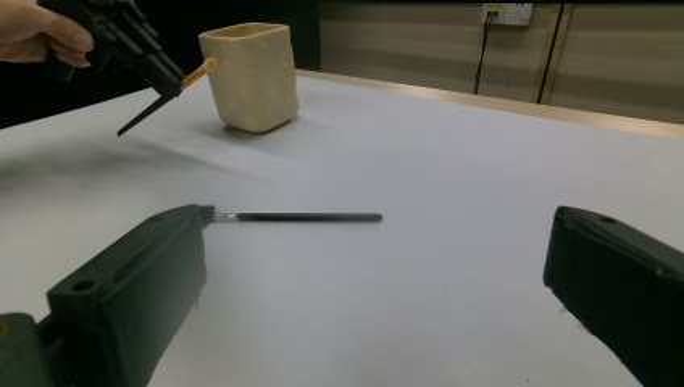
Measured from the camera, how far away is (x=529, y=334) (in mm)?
183

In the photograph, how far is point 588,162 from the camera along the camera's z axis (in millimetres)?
318

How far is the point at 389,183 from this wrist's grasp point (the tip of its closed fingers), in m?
0.203

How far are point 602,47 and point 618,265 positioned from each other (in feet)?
4.889

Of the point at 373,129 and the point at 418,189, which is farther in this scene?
the point at 373,129

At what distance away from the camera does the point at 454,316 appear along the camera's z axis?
19.6 cm

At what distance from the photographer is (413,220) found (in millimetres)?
268

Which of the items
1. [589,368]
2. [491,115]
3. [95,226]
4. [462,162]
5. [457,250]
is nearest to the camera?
[589,368]

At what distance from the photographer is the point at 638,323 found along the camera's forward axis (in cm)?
6.4

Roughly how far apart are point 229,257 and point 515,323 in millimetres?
186

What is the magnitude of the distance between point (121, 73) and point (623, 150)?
90.1 centimetres

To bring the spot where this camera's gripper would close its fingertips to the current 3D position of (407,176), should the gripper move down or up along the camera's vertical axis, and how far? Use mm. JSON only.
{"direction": "up", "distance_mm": 24}

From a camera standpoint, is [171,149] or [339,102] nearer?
[171,149]

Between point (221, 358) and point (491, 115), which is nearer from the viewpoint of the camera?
point (221, 358)

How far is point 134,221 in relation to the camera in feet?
0.954

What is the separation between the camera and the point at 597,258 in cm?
7.1

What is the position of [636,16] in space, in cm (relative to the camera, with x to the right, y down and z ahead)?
(93.8, -56.2, 110.4)

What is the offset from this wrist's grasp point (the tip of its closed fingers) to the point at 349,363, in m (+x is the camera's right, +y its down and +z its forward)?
(-0.005, 0.078, 0.066)

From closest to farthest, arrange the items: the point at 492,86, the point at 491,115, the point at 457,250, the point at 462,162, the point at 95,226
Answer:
1. the point at 457,250
2. the point at 95,226
3. the point at 462,162
4. the point at 491,115
5. the point at 492,86

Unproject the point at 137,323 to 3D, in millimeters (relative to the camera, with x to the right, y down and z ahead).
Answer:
(-36, 23, 62)

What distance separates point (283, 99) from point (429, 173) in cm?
20.1

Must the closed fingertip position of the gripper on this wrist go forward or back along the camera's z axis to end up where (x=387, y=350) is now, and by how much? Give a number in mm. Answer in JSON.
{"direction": "forward", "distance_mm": 70}

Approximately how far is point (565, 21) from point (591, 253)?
4.836ft

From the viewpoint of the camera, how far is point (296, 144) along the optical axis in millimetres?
390

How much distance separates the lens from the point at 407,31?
151.6 cm

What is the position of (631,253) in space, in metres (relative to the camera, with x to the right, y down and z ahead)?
(0.054, 0.011, 0.065)

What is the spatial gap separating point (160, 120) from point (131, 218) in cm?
23.7
